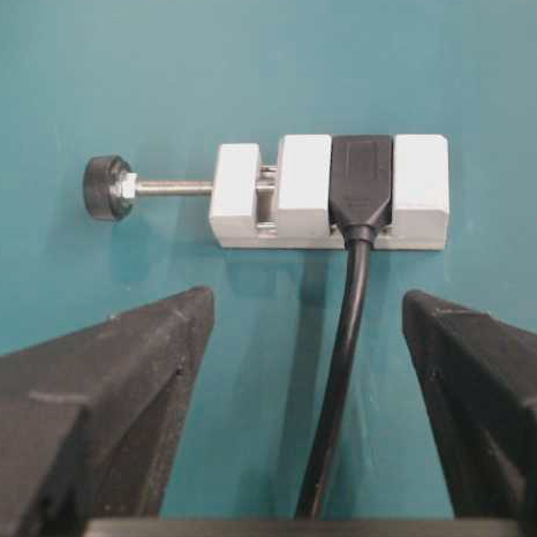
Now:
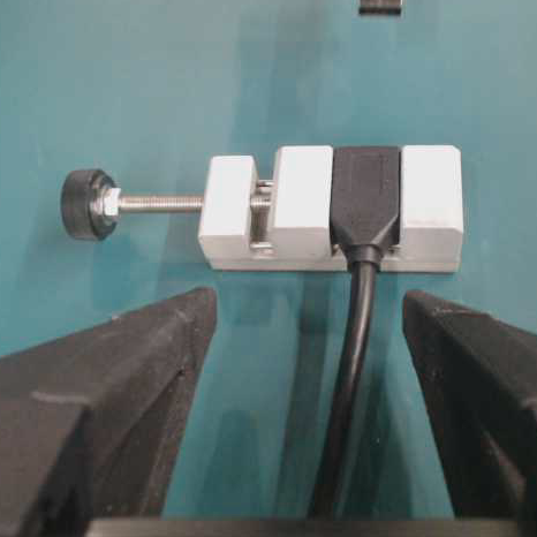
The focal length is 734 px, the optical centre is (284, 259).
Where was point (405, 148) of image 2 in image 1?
[397, 136]
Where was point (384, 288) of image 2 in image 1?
[377, 264]
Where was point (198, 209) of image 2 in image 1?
[208, 192]
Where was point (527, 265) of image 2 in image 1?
[508, 244]
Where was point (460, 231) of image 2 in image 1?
[447, 212]
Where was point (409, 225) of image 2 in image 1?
[400, 207]
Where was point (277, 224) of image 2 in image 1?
[280, 206]
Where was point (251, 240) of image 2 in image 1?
[257, 220]
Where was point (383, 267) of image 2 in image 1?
[376, 245]
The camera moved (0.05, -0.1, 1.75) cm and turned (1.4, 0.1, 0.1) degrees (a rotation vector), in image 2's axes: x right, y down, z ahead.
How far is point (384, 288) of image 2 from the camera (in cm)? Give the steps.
Match in image 1: (377, 264)
Lens distortion: small
Corrected for the turn = (377, 264) rotated by (-1.4, -0.1, -0.1) degrees = (376, 282)
Shift in x = 376 - 384 = -8 px, too small to triangulate
Estimated depth ≈ 18.1 cm
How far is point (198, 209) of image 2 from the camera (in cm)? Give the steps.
Match in image 1: (208, 192)
Lens distortion: small
Corrected for the turn = (208, 192) rotated by (-1.4, -0.1, -0.1) degrees = (207, 210)
Shift in x = 207 - 198 = 9 px, too small to triangulate
Estimated depth ≈ 18.2 cm
